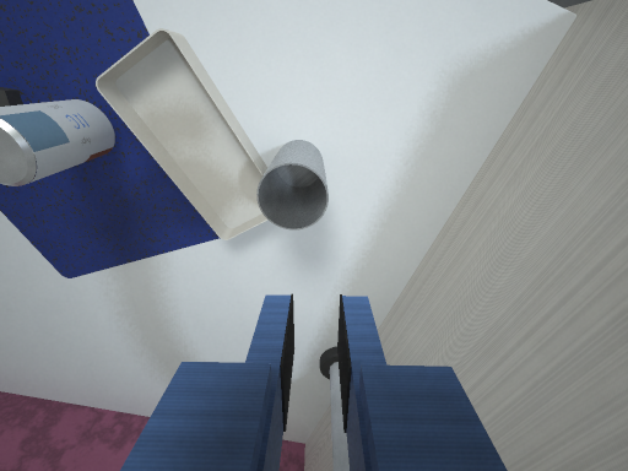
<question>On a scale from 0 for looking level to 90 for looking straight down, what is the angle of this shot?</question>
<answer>About 60 deg</answer>
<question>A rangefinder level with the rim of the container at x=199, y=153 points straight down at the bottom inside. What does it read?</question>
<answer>About 0.032 m</answer>
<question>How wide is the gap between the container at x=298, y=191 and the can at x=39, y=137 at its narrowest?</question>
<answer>About 0.198 m</answer>
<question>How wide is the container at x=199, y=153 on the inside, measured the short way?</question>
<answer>About 0.100 m</answer>
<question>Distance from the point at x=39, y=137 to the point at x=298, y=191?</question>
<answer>About 0.258 m</answer>
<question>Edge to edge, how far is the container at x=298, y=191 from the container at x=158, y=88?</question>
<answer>About 0.006 m</answer>
